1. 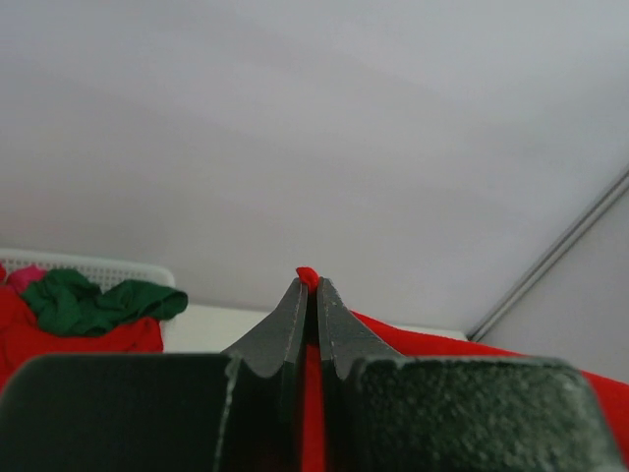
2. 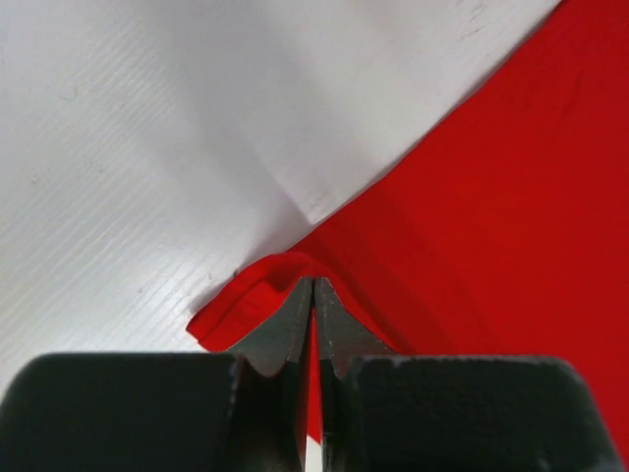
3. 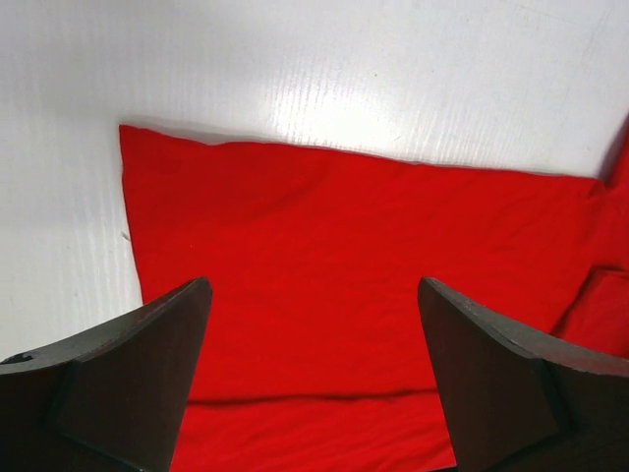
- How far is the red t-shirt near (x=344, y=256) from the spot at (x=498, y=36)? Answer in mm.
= 175
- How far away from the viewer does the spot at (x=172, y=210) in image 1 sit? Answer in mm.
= 684
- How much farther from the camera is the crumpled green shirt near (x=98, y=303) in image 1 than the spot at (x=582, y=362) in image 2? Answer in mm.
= 380
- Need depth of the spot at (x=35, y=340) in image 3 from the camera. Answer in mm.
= 242
